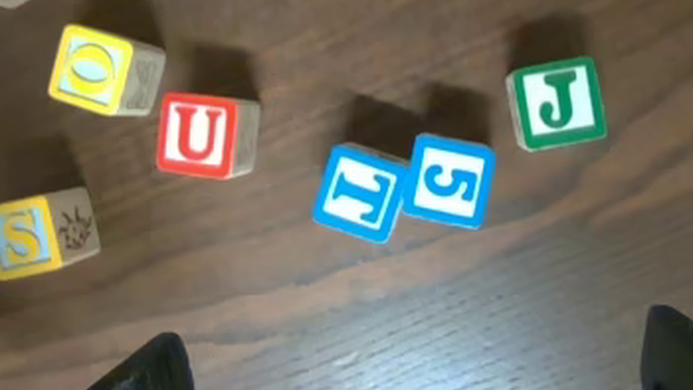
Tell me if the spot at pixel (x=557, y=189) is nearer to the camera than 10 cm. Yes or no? no
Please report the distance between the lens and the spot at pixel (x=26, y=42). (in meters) 0.293 m
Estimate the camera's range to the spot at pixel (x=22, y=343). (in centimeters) 31.0 cm
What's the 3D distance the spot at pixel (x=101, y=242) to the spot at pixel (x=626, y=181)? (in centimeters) 22.9 cm
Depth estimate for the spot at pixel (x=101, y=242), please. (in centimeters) 29.8 cm
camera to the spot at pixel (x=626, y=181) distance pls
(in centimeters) 25.6 cm
